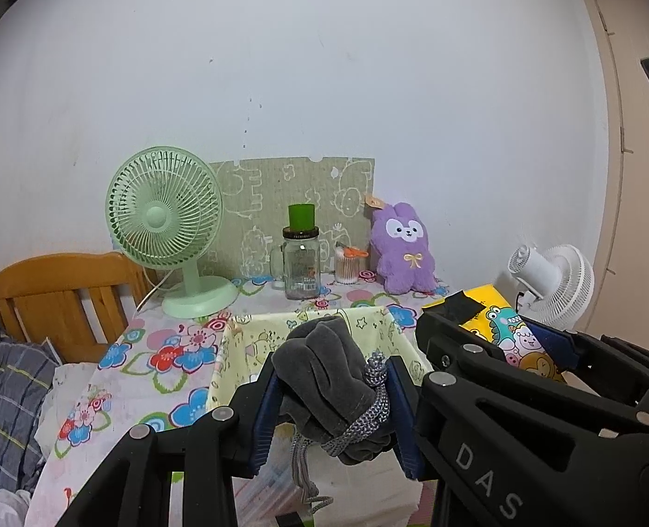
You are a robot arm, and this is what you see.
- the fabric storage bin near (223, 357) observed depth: 258 millimeters
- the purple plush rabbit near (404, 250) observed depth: 595 millimeters
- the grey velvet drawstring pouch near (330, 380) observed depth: 91 millimeters
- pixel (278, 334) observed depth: 332 millimeters
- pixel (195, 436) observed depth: 58 millimeters
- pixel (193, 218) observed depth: 418 millimeters
